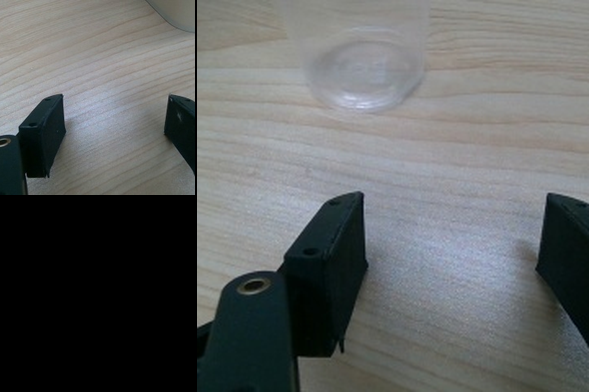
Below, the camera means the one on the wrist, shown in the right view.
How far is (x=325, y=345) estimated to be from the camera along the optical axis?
7.1 cm

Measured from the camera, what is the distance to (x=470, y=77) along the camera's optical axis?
5.89 inches

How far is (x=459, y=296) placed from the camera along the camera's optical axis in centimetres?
10.2

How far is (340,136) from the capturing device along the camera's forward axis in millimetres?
137

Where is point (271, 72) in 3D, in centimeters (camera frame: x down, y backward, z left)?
(-5.3, -15.8, 5.2)

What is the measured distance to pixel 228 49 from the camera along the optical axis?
168mm

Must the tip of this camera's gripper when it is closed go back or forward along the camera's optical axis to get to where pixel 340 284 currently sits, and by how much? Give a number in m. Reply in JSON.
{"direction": "back", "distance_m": 0.039}

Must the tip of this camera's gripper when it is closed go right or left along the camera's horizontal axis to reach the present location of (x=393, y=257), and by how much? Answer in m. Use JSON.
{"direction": "left", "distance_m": 0.018}

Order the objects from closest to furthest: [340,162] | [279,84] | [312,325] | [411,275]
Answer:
1. [312,325]
2. [411,275]
3. [340,162]
4. [279,84]

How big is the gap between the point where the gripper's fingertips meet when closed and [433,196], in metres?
0.01

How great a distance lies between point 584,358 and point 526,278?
2.6 cm

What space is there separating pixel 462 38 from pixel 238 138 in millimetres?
107

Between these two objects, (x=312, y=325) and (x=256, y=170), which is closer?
(x=312, y=325)

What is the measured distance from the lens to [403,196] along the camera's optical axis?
121 mm

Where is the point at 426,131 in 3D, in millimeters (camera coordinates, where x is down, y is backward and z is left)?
(-25, -135, -13)

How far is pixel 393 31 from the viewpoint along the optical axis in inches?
6.63

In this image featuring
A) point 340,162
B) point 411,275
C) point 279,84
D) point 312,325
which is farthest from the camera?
point 279,84

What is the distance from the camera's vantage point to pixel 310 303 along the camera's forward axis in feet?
0.22

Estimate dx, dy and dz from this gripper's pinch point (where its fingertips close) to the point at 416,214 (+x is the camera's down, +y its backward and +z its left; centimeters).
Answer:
(0.0, -0.6, 1.1)

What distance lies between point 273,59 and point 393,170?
8.3 centimetres

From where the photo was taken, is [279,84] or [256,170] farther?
[279,84]

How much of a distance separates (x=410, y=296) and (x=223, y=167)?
0.08 m

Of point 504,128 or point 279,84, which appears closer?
point 504,128

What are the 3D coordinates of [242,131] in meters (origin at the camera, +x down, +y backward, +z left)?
(-0.025, -0.141, 0.057)

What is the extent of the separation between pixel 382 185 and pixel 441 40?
84mm

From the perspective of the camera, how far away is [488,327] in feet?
0.32
